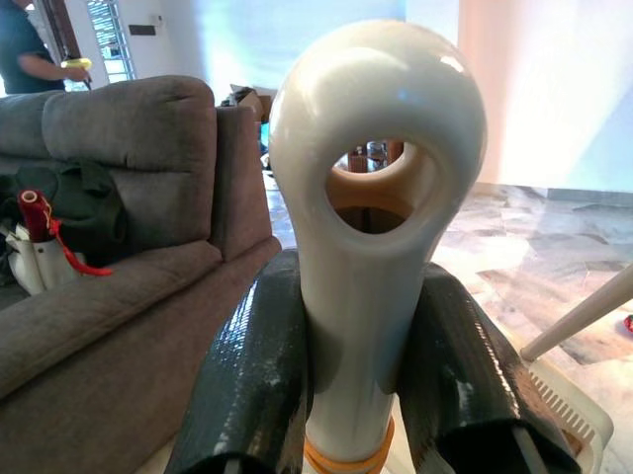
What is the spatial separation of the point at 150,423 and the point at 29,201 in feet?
1.756

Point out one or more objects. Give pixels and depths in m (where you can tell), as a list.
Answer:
- person (25,53)
- broom handle (370,197): 0.068 m

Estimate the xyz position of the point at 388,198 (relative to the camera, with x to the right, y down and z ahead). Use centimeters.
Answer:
(1.1, -0.6, 6.7)

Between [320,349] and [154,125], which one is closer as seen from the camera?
[320,349]

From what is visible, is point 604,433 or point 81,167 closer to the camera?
point 604,433

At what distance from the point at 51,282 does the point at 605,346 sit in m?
1.532

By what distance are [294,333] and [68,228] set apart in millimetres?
934

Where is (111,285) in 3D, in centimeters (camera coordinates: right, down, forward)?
(-43.0, 10.6, 82.7)

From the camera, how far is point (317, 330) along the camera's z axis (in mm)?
70

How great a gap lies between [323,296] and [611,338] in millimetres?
1534

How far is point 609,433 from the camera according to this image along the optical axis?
1.535 feet

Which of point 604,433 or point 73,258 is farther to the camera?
point 73,258

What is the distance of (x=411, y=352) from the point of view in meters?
0.073

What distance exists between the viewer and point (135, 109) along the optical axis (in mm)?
906

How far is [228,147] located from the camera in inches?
38.64

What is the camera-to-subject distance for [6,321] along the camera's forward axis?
794 millimetres

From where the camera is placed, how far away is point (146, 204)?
0.916 metres

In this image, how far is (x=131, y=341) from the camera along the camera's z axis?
0.832 meters
